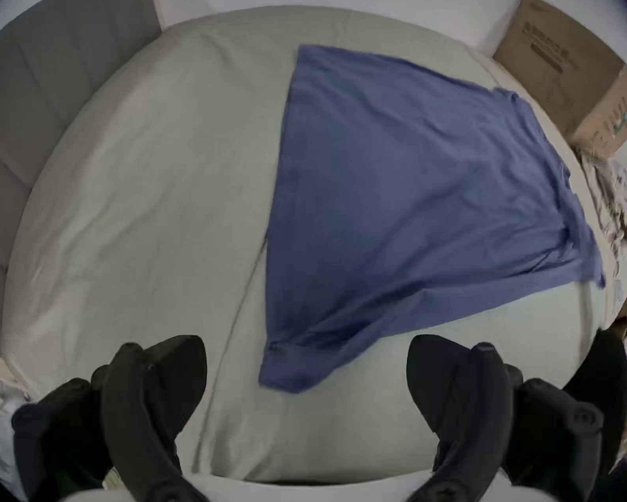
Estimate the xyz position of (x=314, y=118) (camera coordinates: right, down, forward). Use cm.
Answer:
(0.2, -14.8, 22.1)

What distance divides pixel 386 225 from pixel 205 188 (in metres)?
0.162

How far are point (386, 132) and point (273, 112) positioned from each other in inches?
5.14

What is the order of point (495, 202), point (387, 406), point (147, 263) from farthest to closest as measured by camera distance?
point (495, 202) > point (147, 263) > point (387, 406)

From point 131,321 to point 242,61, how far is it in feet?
1.305

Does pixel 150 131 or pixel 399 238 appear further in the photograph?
pixel 150 131

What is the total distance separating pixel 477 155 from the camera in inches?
8.92

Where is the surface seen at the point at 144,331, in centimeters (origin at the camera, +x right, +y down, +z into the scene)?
(-13.1, 6.6, 13.6)

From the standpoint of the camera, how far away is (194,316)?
14.6 centimetres

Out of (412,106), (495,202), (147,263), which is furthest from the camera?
(412,106)

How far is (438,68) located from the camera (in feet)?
1.057

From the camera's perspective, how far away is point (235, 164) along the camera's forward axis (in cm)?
19.3

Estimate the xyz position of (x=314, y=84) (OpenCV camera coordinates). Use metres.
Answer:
(0.004, -0.225, 0.248)

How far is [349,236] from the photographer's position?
0.175 m

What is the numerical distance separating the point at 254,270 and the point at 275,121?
166mm

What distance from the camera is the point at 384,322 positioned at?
0.153 m

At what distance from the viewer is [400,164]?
20.4 cm

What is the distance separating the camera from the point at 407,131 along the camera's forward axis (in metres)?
0.226

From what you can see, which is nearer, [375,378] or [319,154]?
[375,378]

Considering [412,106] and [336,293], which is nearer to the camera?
[336,293]

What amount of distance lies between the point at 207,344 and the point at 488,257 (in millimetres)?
257

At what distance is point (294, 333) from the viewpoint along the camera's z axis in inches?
5.87

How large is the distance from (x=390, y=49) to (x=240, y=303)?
1.804ft
